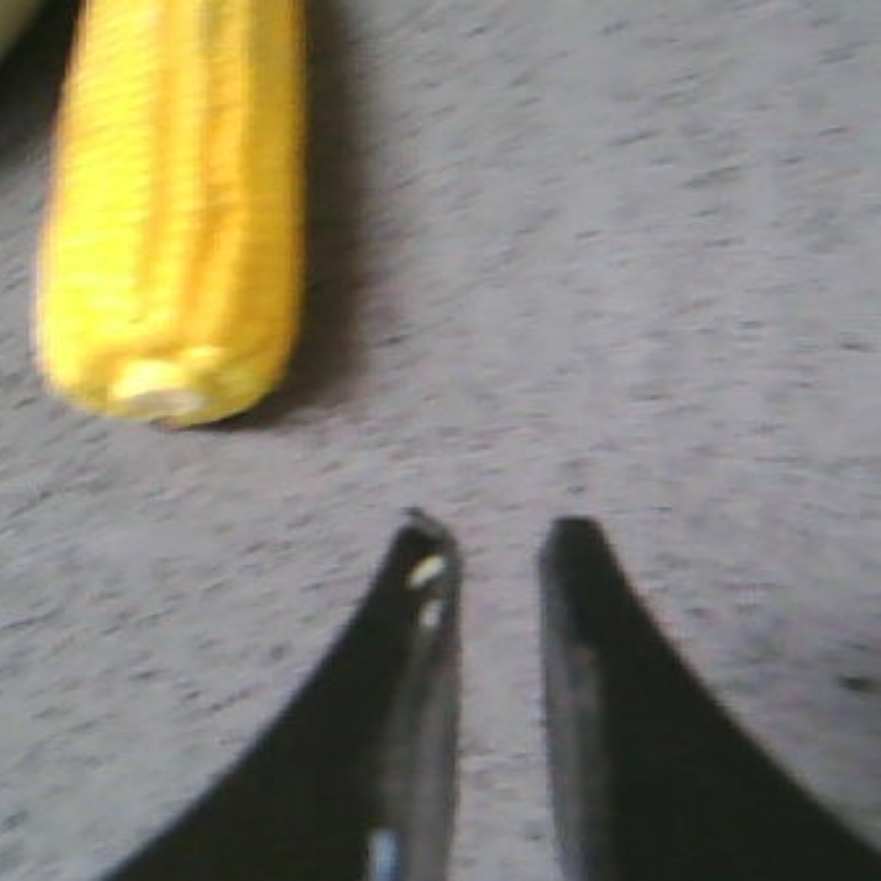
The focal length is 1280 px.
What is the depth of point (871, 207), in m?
0.272
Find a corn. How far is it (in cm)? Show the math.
Pixel: (173, 223)
Edge pixels: (62, 112), (302, 129)
Apparent size = √((302 - 62)² + (129 - 112)²) = 241 px
Actual size ≈ 4.8 cm
Distance = focal length × actual size / apparent size = 1280 × 4.8 / 241 = 25.5 cm
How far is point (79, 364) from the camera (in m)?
0.235
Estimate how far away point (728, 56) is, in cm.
29.6
